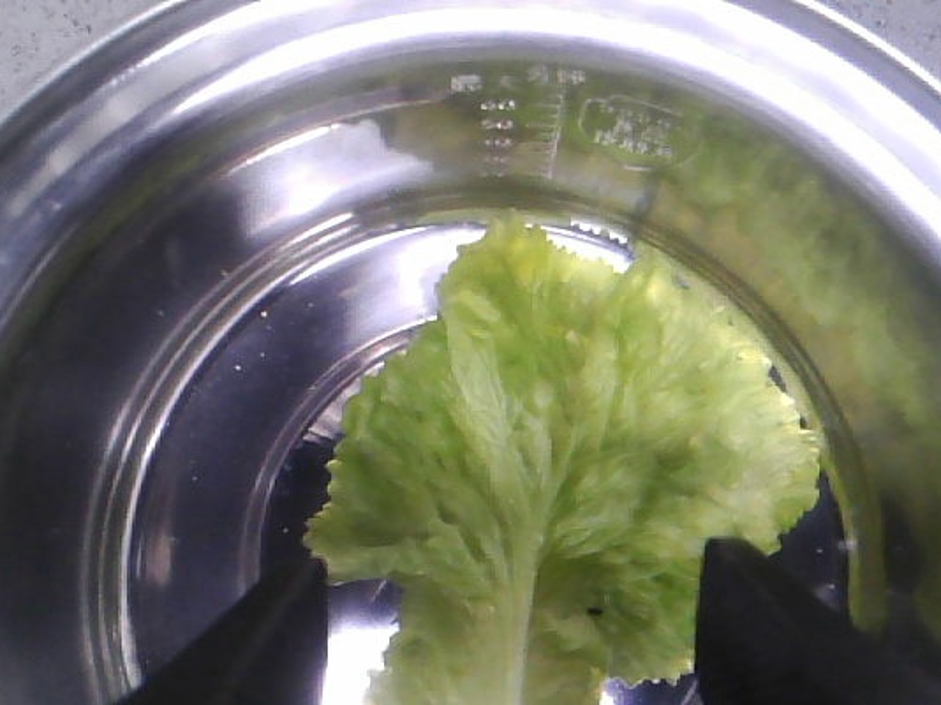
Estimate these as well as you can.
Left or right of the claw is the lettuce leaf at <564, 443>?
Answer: right
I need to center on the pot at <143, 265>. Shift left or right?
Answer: left
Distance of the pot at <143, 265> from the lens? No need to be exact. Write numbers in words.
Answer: eighteen centimetres
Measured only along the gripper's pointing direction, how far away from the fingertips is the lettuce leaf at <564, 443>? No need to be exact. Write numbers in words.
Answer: ten centimetres
